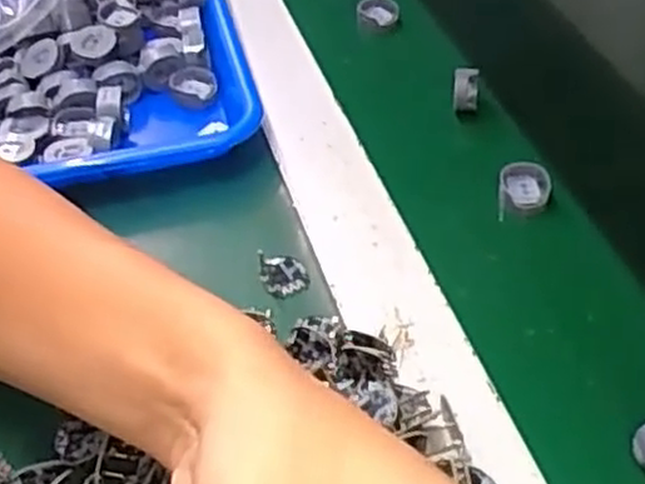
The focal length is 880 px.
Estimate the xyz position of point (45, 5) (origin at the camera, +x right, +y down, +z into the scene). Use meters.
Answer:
(-0.170, -0.145, 0.523)

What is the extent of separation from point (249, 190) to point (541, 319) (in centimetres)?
17.1

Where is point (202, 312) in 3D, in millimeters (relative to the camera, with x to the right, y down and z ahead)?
(-37, 22, 273)

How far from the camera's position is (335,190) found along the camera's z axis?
0.477 meters

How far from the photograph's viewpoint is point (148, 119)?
546mm

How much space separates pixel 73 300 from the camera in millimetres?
292

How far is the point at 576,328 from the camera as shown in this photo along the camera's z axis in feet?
1.365

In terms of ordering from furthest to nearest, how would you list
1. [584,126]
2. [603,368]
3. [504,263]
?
[584,126]
[504,263]
[603,368]

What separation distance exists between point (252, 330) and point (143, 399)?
41 millimetres

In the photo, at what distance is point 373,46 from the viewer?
23.74 inches

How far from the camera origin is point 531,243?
1.510ft

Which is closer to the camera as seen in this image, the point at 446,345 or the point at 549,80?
the point at 446,345

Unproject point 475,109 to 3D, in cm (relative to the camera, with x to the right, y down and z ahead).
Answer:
(9.2, -8.0, 53.2)

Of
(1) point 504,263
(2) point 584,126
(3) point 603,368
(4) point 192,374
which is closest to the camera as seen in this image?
(4) point 192,374

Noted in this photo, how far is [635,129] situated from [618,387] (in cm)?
62.1

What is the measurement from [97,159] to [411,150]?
18.4cm

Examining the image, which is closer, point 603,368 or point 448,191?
point 603,368

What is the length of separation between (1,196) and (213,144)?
0.528 feet

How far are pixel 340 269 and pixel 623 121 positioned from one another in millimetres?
643

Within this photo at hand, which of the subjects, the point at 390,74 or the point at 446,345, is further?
the point at 390,74

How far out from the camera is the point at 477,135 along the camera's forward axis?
0.519m

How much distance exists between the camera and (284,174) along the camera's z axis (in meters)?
0.491

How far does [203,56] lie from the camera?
1.766ft
